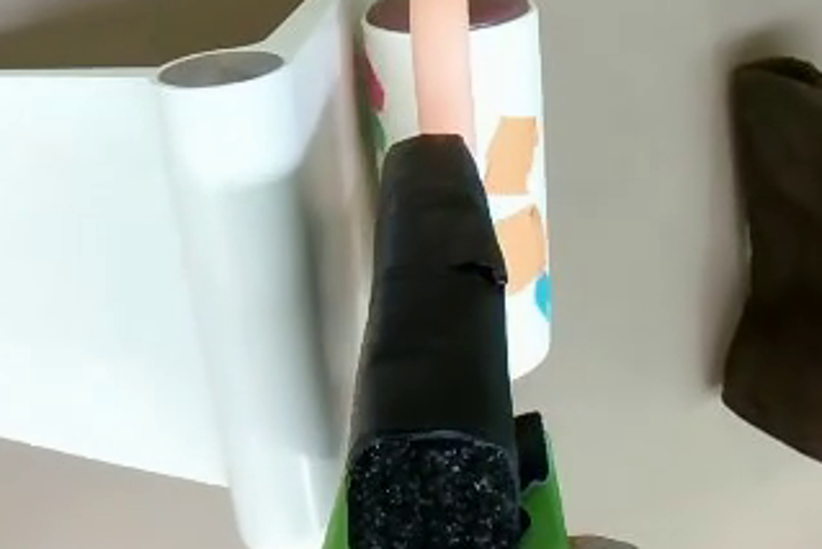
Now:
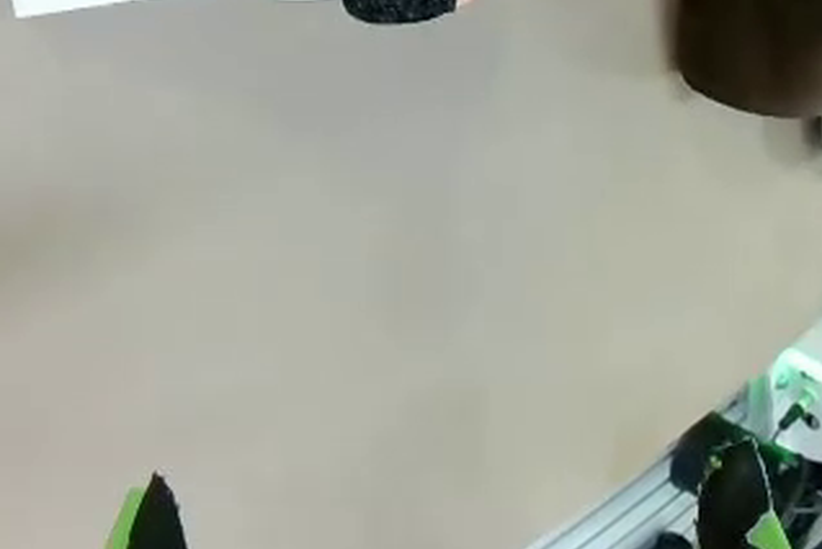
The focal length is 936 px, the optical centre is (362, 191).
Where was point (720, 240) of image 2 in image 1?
[750, 507]
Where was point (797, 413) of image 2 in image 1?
out of view
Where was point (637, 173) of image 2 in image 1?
[669, 469]
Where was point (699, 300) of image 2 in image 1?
out of view
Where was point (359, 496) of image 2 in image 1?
out of view
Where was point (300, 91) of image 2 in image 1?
hidden
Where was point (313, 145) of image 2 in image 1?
hidden
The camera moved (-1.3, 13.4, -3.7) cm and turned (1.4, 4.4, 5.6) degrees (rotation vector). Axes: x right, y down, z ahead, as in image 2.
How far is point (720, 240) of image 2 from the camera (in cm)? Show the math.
Same point in image 1: (750, 507)
Lens distortion: too large to triangulate
Estimated depth ≈ 50.6 cm
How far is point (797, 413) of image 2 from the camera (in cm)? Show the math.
Same point in image 1: out of view, so can't triangulate
Estimated depth ≈ 82.7 cm
